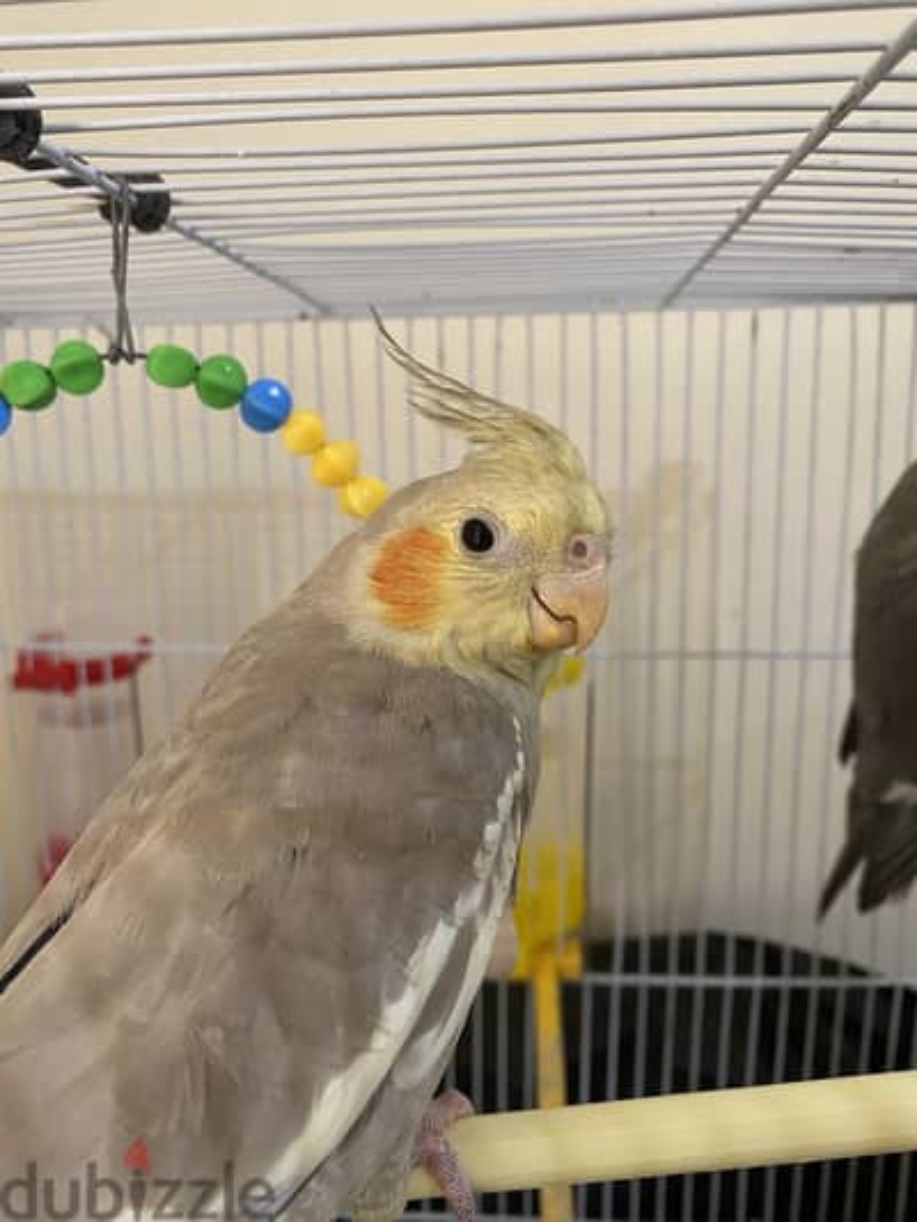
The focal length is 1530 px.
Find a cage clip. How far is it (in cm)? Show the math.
Pixel: (143, 202)
Edges: (106, 198), (170, 207)
Apparent size = sqrt((170 - 106)^2 + (207 - 198)^2) = 65 px
Real size ≈ 1.8 cm
Depth = focal length * real size / apparent size = 1530 * 1.8 / 65 = 42.4 cm
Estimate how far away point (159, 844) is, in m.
0.38
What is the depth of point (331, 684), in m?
0.41
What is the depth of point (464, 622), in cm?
42.6
